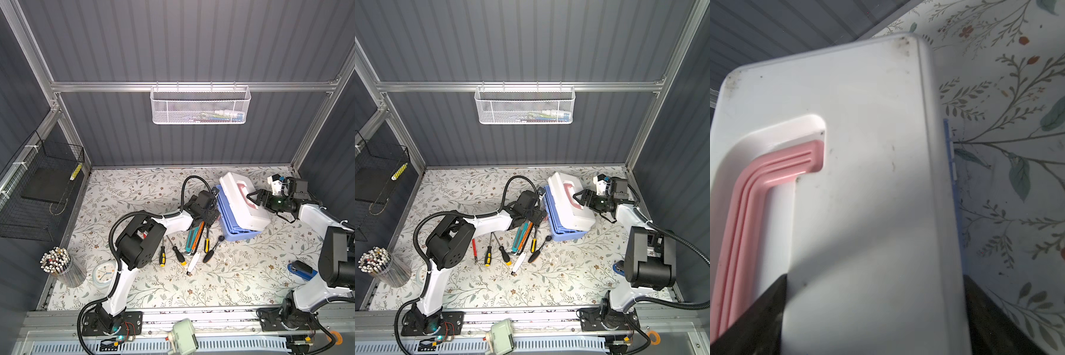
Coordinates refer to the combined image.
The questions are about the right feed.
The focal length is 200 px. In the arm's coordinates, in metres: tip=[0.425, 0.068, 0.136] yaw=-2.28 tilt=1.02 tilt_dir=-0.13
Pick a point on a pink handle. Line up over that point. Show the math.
Pink handle: at (746, 221)
Spot straight below the gripper: (873, 286)
Offset right in the picture: about -0.045 m
Offset up in the picture: about 0.029 m
Picture right, in the arm's axes = (cos(yaw), sin(yaw)) = (cos(-2.28), sin(-2.28)) = (-0.651, -0.759)
Picture up, in the arm's axes = (-sin(yaw), cos(yaw)) = (0.759, -0.651)
Move = offset right * picture right + offset up * picture up = -0.045 * (-0.651, -0.759) + 0.029 * (0.759, -0.651) = (0.051, 0.015) m
New position = tip + move = (0.425, 0.068) + (0.051, 0.015) = (0.476, 0.083) m
Distance to move = sqrt(0.051^2 + 0.015^2) = 0.053 m
Already lined up (within 0.02 m)? 0.053 >= 0.02, so no
